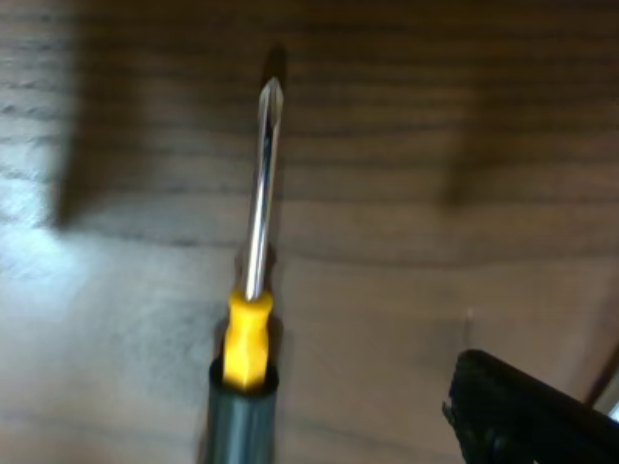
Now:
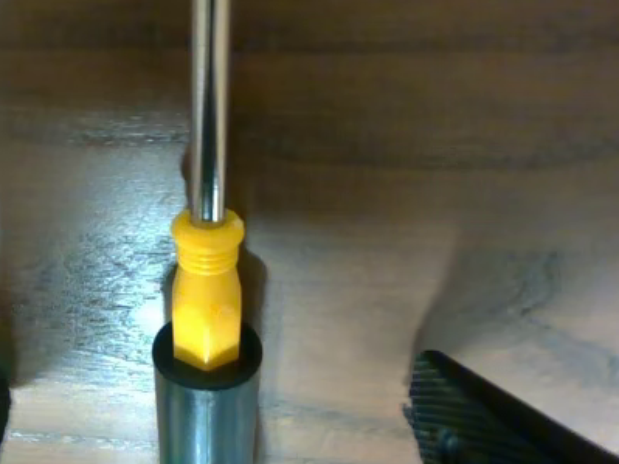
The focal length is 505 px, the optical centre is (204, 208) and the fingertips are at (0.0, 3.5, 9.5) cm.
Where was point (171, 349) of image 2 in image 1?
[221, 374]
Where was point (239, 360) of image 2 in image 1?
[265, 384]
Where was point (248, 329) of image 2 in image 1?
[272, 365]
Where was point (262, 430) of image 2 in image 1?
[276, 441]
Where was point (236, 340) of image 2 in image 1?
[264, 371]
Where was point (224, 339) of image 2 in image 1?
[257, 370]
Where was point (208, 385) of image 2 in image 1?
[244, 399]
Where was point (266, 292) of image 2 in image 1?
[285, 347]
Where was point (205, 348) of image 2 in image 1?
[244, 375]
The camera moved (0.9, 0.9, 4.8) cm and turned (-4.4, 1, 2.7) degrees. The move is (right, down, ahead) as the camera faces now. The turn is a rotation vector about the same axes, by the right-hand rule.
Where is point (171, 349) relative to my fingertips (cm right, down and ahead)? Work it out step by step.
Same point in image 1: (221, 374)
Lens distortion: small
Corrected for the turn = (221, 374) rotated by (4.4, -1, -2.7) degrees = (219, 331)
Parallax in x = 219 - 171 = 48 px
Pixels from centre = 219 - 204 = 15 px
Depth = (focal length * move right - pixels from centre * move ahead) / parallax = (505 * 0.9 - 15 * 4.8) / 48 = (454.5 - 72) / 48 = 382.5 / 48 = 8.0 cm
Right of the camera = (x - centre x) * depth / focal length = (171 - 204) * 8.0 / 505 = -0.5 cm
Down from the camera = (y - centre y) * depth / focal length = (349 - 208) * 8.0 / 505 = 2.2 cm
From the fingertips = (right, down, depth) - fingertips = (-0.5, 2.2, 8.0) - (0.0, 3.5, 9.5) = (-0.5, -1.3, -1.5) cm
Between the fingers? maybe
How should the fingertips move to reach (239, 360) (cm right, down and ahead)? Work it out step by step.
Same point in image 1: (265, 384)
Lens distortion: small
Corrected for the turn = (265, 384) rotated by (4.4, -1, -2.7) degrees = (262, 339)
Parallax in x = 262 - 239 = 23 px
Pixels from centre = 262 - 204 = 58 px
Depth = (focal length * move right - pixels from centre * move ahead) / parallax = (505 * 0.9 - 58 * 4.8) / 23 = (454.5 - 278.4) / 23 = 176.1 / 23 = 7.7 cm
Right of the camera = (x - centre x) * depth / focal length = (239 - 204) * 7.7 / 505 = 0.5 cm
Down from the camera = (y - centre y) * depth / focal length = (360 - 208) * 7.7 / 505 = 2.3 cm
From the fingertips = (right, down, depth) - fingertips = (0.5, 2.3, 7.7) - (0.0, 3.5, 9.5) = (0.5, -1.2, -1.8) cm
Between the fingers? no
